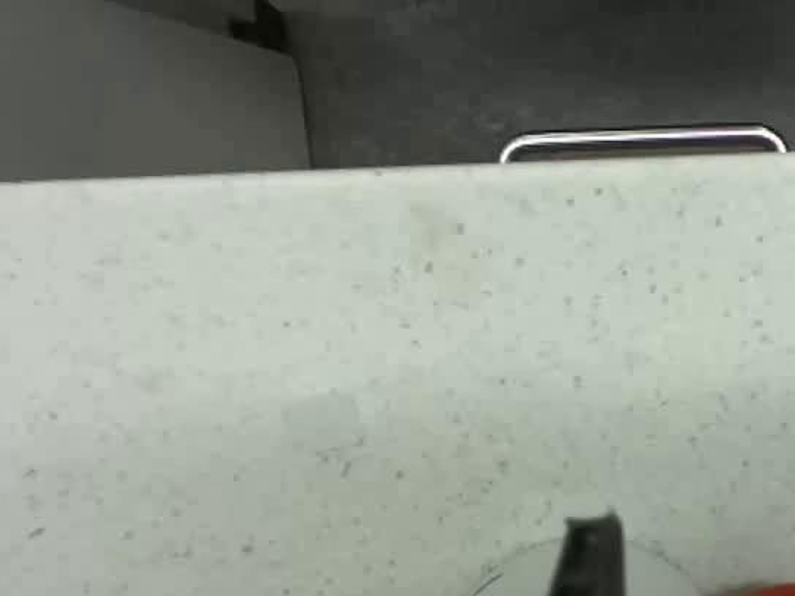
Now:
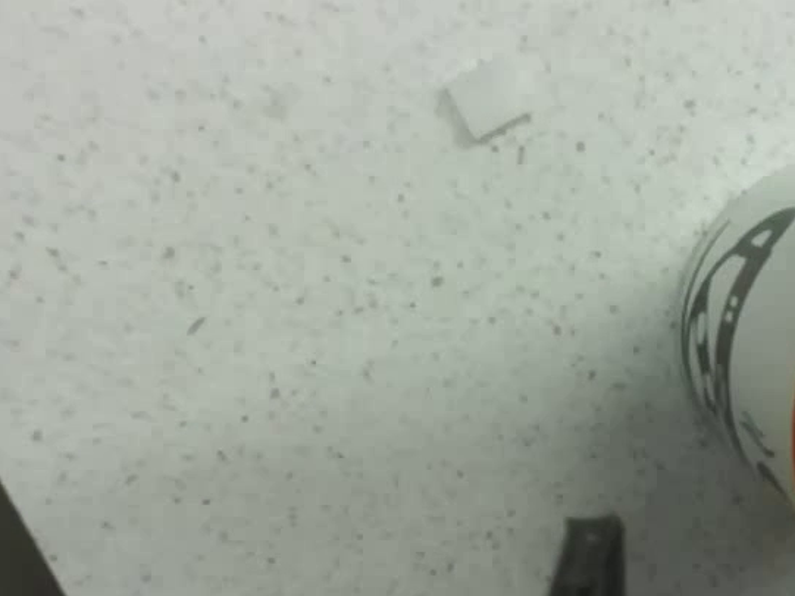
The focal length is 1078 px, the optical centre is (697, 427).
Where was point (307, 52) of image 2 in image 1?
[189, 348]
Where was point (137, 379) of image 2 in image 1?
out of view
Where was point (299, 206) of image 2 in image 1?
[148, 462]
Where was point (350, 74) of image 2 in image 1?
[220, 373]
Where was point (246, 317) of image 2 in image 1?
[79, 536]
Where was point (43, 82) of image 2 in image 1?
out of view
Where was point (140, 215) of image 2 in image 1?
[16, 437]
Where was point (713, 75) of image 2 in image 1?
[529, 447]
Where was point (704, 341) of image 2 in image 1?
out of view
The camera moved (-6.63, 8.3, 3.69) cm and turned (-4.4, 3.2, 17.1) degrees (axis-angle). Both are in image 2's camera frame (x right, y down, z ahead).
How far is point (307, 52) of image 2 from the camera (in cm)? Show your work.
Same point in image 1: (189, 348)
Lens distortion: small
With the camera's turn undone = (189, 348) rotated by (4.4, -3.2, -17.1) degrees = (99, 429)
Parallax in y = 429 - 52 = 377 px
Pixels from centre = 429 - 427 = 2 px
Depth = (focal length × move down - pixels from centre × move ahead) / parallax = (1078 × 8.3 - 2 × 3.69) / 377 = (8947.4 - 7.38) / 377 = 8940.02 / 377 = 23.7 cm
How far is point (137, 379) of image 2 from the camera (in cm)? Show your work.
Same point in image 1: out of view, so can't triangulate
Depth by eye ≈ 24.6 cm
